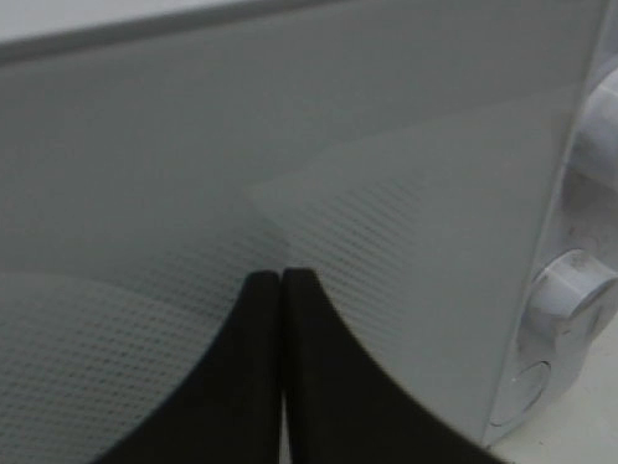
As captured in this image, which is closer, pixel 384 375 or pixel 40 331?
pixel 384 375

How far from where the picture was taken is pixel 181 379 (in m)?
0.129

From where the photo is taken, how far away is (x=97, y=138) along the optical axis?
3.58 inches

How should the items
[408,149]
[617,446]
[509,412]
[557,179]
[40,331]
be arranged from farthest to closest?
1. [617,446]
2. [509,412]
3. [557,179]
4. [408,149]
5. [40,331]

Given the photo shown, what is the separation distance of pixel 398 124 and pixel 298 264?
3.5cm

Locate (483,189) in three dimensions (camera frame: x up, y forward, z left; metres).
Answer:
(0.010, 0.150, -0.042)

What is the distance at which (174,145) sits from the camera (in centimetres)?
9.8

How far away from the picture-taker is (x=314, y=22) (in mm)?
100

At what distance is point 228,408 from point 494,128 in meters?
0.093

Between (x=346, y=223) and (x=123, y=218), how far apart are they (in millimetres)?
49

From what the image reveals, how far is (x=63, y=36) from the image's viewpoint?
3.20 inches

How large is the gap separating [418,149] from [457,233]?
33mm

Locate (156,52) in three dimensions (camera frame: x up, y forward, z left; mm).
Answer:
(27, 89, 23)

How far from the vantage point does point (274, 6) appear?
0.095m

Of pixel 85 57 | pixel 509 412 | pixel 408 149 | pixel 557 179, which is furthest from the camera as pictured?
pixel 509 412

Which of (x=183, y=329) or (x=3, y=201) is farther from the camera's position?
(x=183, y=329)

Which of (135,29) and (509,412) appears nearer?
(135,29)

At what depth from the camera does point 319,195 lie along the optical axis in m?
0.121

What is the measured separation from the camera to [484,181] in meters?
0.148

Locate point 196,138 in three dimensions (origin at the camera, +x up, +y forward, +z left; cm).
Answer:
(1.6, 10.0, 1.9)

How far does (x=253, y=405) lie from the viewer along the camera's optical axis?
7.7cm

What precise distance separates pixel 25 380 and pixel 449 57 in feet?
0.324
